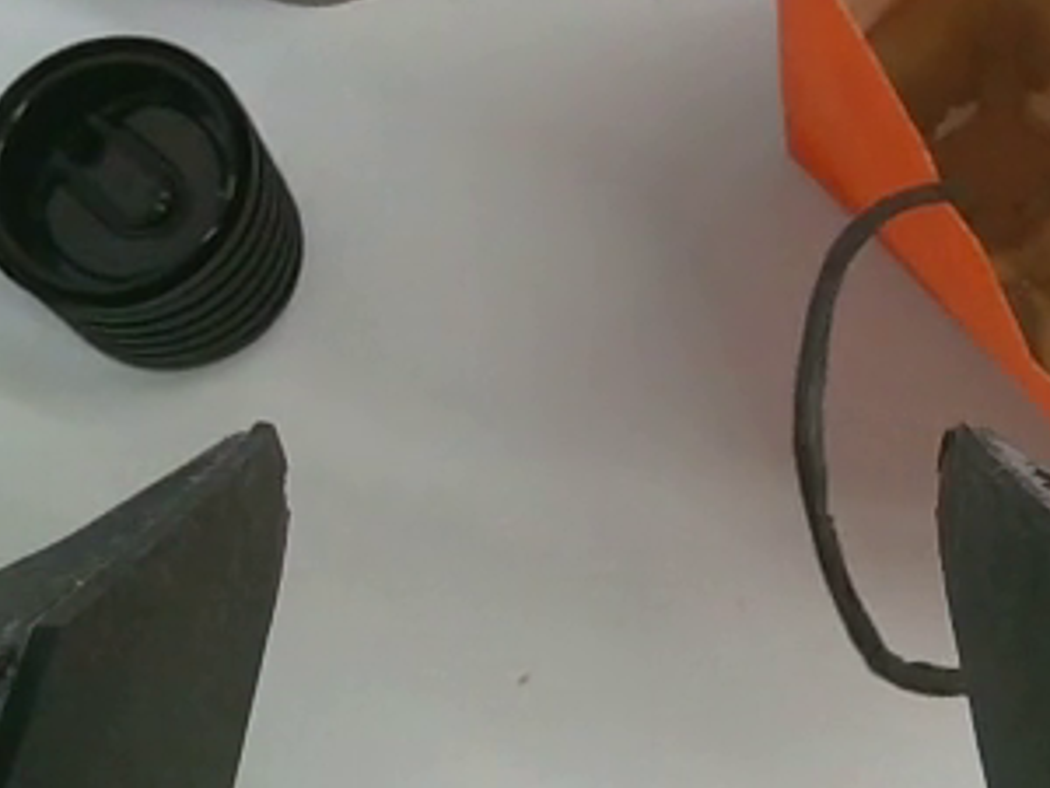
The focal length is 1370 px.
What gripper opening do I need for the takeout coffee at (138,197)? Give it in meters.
0.112 m
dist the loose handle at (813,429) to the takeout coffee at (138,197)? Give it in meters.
0.248 m
